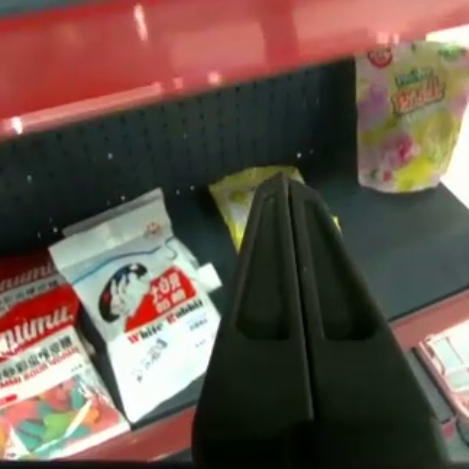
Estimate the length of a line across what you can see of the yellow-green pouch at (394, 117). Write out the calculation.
Physical size ≈ 15.2 cm
Edge pixels: (356, 117), (463, 117)
Apparent size = 463 - 356 = 107 px
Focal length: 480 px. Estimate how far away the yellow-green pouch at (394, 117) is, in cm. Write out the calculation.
Distance from the camera = focal length * physical size / apparent size = 480 * 15.2 / 107 = 68.2 cm
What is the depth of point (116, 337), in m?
0.50
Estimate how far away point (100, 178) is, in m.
0.61
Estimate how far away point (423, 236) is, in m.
0.64
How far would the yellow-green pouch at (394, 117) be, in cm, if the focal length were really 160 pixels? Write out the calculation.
Distance from the camera = focal length * physical size / apparent size = 160 * 15.2 / 107 = 22.7 cm
